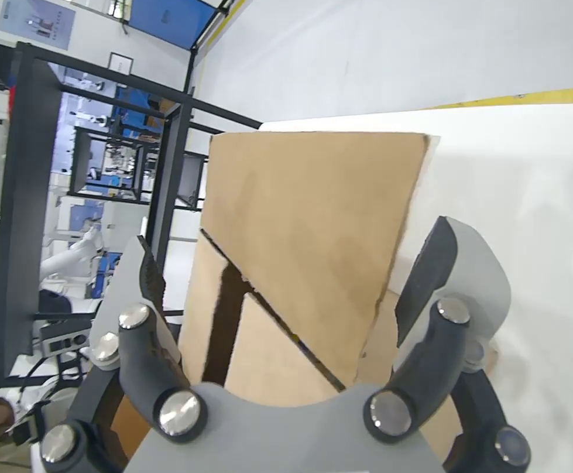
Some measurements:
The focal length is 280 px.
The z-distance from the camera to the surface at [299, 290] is 6.3 inches.
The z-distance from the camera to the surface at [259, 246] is 7.9 inches.
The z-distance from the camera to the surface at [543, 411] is 7.4 inches.
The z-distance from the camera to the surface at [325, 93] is 55.2 inches.
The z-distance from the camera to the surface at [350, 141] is 5.3 inches.
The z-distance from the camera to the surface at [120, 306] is 3.5 inches.
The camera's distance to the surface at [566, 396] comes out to 7.0 inches.
